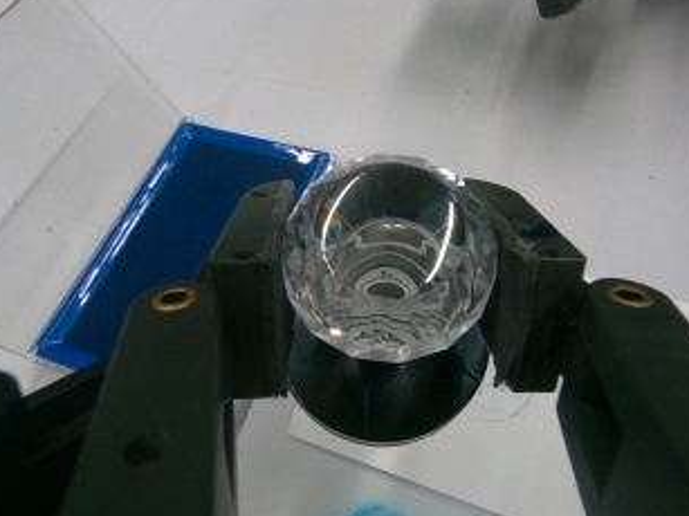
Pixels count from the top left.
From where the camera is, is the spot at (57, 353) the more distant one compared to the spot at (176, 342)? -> yes
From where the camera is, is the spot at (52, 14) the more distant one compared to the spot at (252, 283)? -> yes
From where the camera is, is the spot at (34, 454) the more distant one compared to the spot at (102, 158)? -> no
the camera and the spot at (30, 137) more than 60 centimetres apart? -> no
